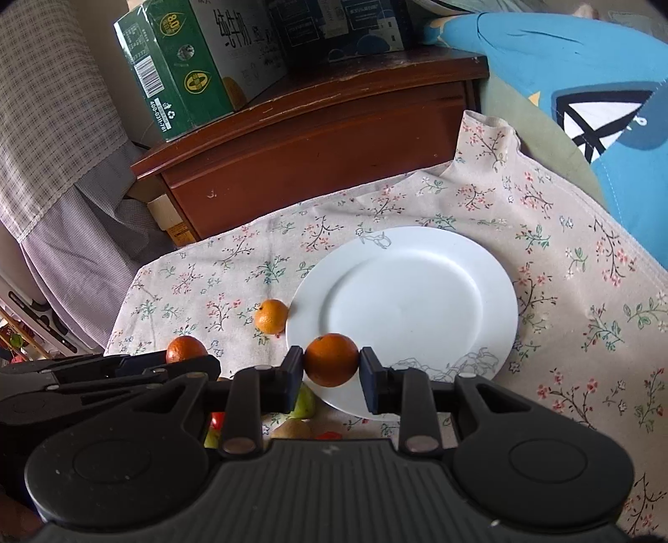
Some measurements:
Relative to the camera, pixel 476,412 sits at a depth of 65mm.
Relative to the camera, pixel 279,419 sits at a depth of 232mm.
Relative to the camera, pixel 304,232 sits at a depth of 385mm.
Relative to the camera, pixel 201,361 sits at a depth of 170mm.
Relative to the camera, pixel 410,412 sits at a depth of 71mm.
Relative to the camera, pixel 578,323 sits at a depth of 198mm.
